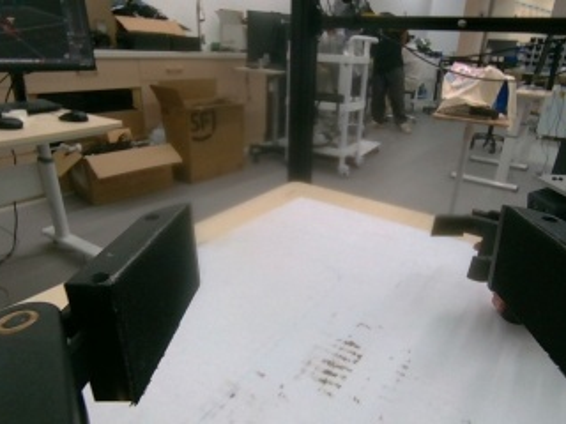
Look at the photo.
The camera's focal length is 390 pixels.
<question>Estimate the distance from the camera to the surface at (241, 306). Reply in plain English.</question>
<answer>The camera sees the surface at (241, 306) at a depth of 43.1 centimetres.</answer>
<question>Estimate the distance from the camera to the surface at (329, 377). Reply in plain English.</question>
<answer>The camera sees the surface at (329, 377) at a depth of 33.9 centimetres.</answer>
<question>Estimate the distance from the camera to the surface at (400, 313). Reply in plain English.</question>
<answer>The camera sees the surface at (400, 313) at a depth of 42.2 centimetres.</answer>
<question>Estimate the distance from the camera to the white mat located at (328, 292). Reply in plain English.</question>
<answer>The camera sees the white mat located at (328, 292) at a depth of 45.8 centimetres.</answer>
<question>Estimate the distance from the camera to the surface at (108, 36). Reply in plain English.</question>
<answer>The camera sees the surface at (108, 36) at a depth of 273.0 centimetres.</answer>
